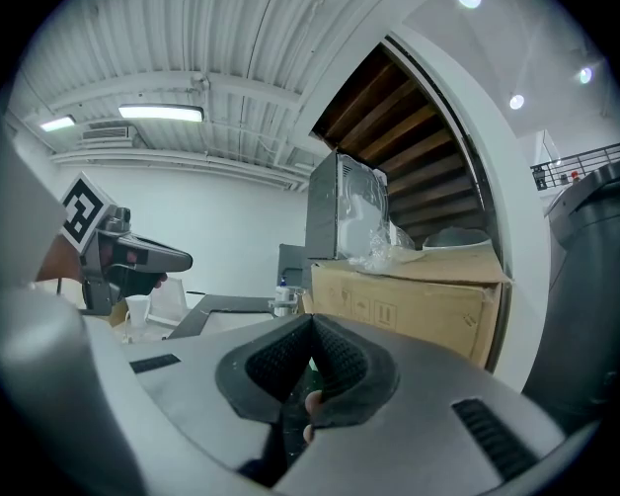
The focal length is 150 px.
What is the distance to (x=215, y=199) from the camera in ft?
7.451

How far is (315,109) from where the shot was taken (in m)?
1.186

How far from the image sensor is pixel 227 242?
2.325 meters

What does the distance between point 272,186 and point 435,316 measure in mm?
2975

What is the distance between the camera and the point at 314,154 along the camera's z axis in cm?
210.4

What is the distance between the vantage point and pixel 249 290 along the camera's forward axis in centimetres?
240.3

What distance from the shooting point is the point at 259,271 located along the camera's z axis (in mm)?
2501

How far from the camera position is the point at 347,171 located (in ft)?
3.257

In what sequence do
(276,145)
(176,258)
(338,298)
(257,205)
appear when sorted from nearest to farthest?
(176,258) → (338,298) → (276,145) → (257,205)

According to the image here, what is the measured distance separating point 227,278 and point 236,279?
148mm

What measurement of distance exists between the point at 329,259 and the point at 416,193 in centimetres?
146.9

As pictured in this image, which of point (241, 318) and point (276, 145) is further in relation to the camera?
point (276, 145)

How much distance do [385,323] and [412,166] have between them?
1.728 meters

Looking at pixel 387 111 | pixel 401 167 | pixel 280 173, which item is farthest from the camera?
pixel 280 173

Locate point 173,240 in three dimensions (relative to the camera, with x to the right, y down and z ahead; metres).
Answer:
(-2.241, -0.104, 1.952)

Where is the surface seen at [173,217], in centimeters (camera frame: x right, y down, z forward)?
(-228.6, -48.4, 196.0)

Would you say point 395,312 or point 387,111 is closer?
point 395,312

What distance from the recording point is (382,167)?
5.003ft

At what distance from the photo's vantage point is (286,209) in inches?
110.03

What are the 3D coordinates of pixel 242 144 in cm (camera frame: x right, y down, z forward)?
(-109.7, -165.4, 199.0)

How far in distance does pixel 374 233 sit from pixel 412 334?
13.83 inches

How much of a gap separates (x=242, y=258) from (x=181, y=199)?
59.29 inches

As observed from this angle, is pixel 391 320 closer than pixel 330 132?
Yes
